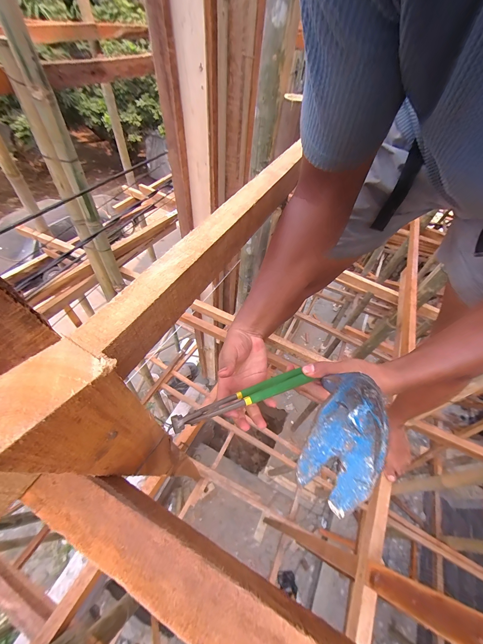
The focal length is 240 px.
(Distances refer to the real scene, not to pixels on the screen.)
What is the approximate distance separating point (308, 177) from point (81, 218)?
1013 mm

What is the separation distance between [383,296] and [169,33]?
164.7cm

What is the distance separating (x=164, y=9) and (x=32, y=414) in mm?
1096

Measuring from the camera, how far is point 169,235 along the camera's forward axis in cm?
164.8

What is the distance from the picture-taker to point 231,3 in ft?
2.37

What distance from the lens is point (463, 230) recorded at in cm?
46.7

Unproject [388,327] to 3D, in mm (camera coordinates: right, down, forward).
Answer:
(1005, 40, 1637)

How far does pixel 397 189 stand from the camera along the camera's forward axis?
1.337 feet

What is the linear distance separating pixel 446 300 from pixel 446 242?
5.08 inches

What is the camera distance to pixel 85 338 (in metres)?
0.19

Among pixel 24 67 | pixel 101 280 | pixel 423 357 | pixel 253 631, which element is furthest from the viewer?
pixel 101 280

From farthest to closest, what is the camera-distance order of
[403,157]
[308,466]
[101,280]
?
[101,280], [403,157], [308,466]

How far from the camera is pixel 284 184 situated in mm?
398

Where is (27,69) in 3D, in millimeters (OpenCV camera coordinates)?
(-586, -691, 655)

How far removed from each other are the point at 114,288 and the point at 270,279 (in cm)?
115.1

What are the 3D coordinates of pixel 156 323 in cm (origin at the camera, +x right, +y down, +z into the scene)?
(-8.4, 0.2, 23.5)

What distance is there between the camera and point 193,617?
0.470ft

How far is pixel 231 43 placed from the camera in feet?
2.65

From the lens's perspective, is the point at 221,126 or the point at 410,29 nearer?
the point at 410,29

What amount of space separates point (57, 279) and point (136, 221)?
0.53 m

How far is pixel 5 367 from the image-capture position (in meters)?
0.16

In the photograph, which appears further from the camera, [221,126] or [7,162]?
[7,162]

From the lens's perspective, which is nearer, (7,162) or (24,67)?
(24,67)
